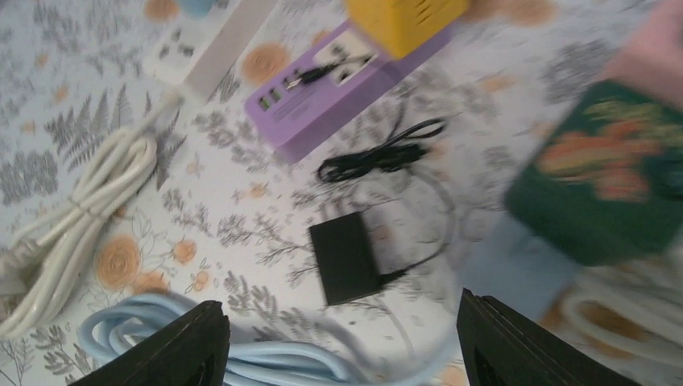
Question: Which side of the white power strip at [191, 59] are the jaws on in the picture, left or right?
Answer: Right.

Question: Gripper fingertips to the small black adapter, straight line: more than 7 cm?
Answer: Yes.

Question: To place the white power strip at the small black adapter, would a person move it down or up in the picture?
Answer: Down.

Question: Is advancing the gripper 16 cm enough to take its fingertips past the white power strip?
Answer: No.

